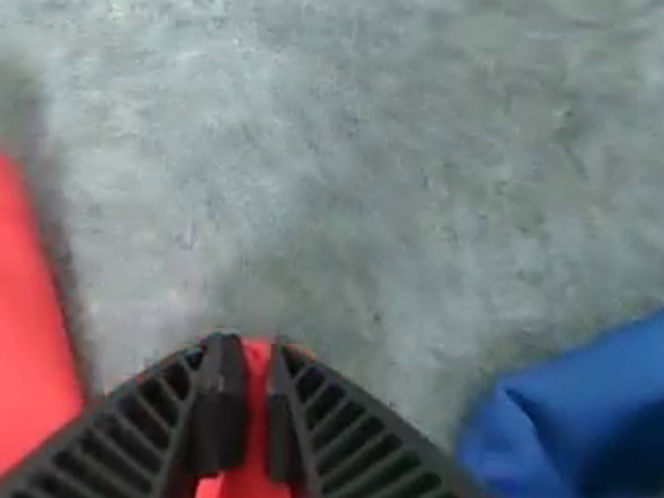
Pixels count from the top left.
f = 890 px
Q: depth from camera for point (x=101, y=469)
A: 10 cm
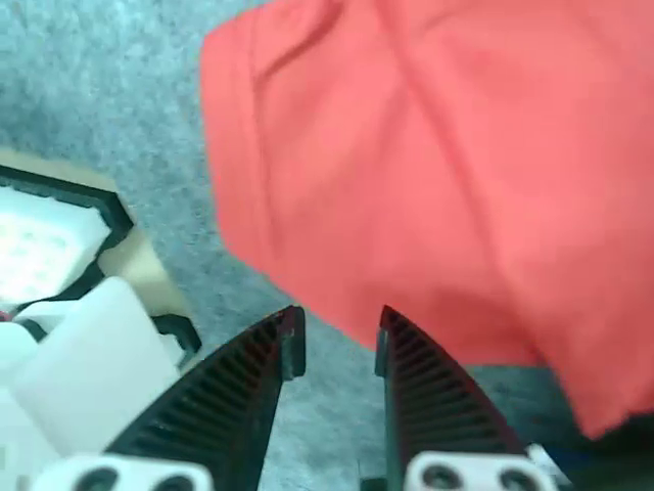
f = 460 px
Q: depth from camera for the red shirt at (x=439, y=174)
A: 14 cm
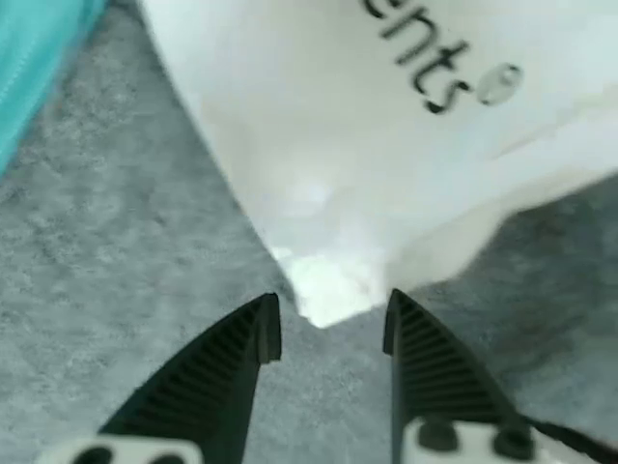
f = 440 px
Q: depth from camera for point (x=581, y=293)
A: 17 cm
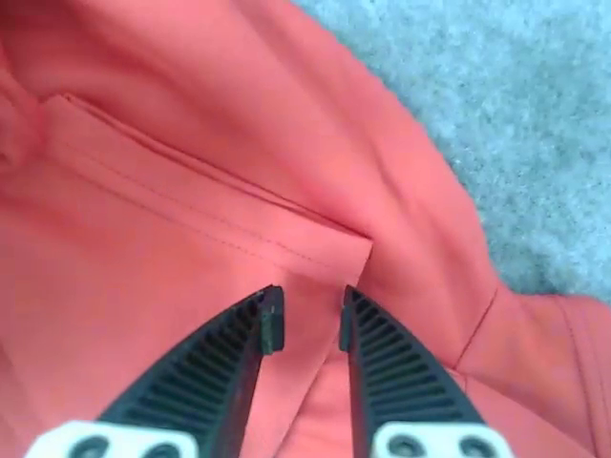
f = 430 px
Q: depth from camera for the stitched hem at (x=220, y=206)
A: 15 cm
